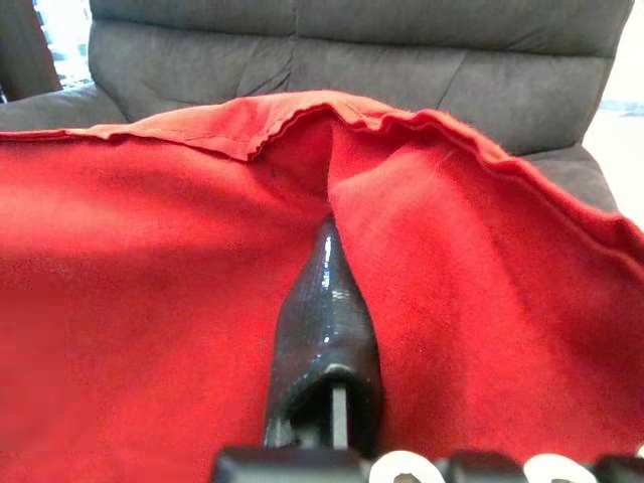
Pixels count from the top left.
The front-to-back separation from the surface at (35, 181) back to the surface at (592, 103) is 0.75 meters.
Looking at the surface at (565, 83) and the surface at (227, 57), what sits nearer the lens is the surface at (565, 83).
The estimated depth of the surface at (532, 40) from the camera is 0.84 meters.
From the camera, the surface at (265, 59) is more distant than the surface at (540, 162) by 0.21 meters.
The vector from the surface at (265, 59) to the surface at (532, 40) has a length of 0.62 meters.
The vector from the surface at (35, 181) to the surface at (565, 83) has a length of 0.98 meters.
